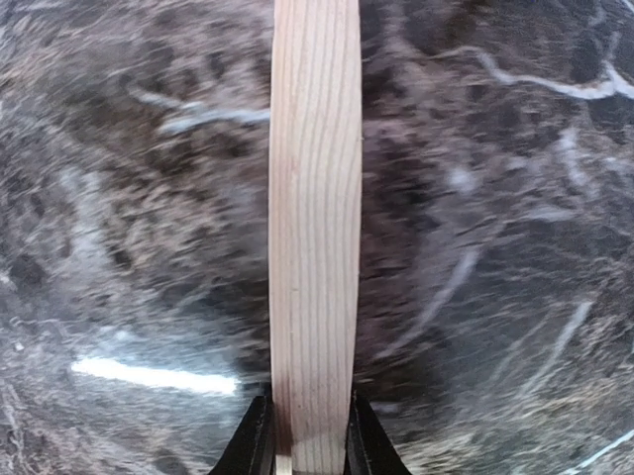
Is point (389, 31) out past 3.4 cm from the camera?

yes

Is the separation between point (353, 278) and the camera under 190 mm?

yes

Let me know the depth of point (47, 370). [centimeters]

roughly 10.0 cm

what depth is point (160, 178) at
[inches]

roughly 3.5 in

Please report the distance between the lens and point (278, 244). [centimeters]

roughly 7.7 cm

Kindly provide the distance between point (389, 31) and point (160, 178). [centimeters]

roughly 7.7 cm

